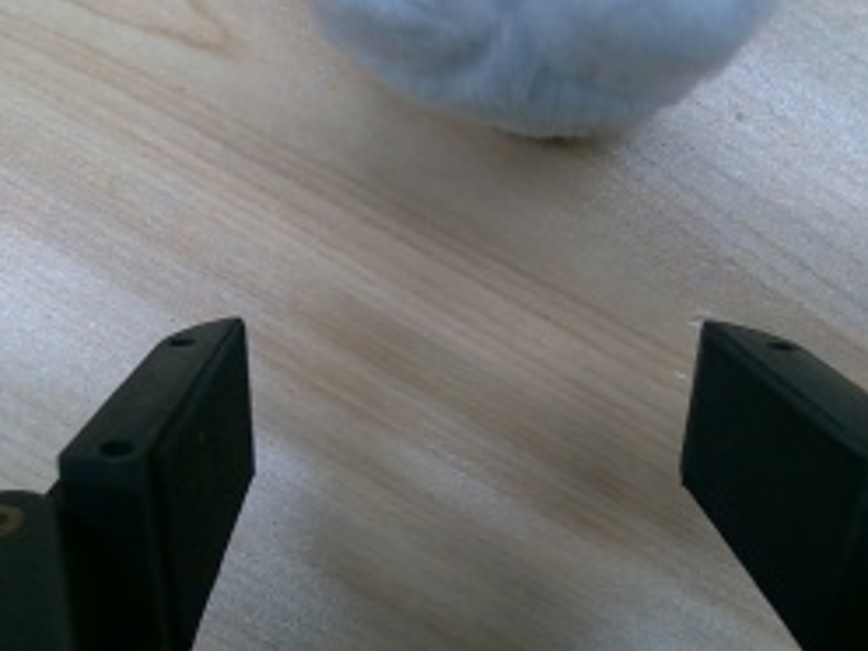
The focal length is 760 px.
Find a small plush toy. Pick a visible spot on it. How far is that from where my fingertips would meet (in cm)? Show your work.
Where the fingertips would meet: pixel (468, 390), depth ≈ 11.2 cm
Small plush toy: pixel (547, 29), depth ≈ 7.7 cm
Forward = object depth − fingertip depth = 7.7 − 11.2 = -3.5 cm
Right of the fingertips ≈ 0.5 cm
Down from the fingertips ≈ -3.9 cm
Straight-line distance = √(forward² + right² + down²) = √((-3.5)² + 0.5² + (-3.9)²) = 5.3 cm
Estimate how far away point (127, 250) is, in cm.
12.3
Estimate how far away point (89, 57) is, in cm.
12.1
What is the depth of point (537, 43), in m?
0.08
